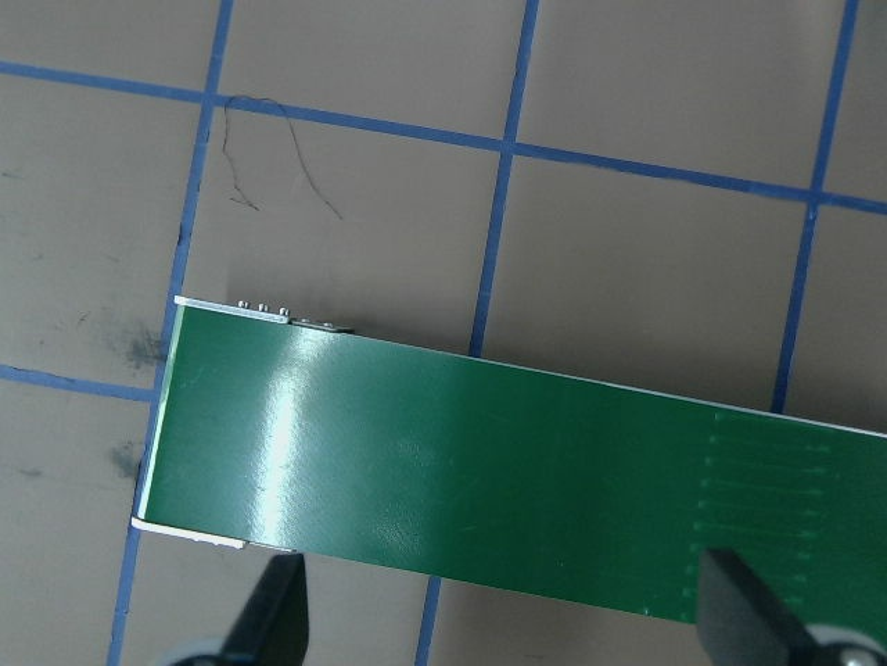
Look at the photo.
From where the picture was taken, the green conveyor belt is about 436 mm away.
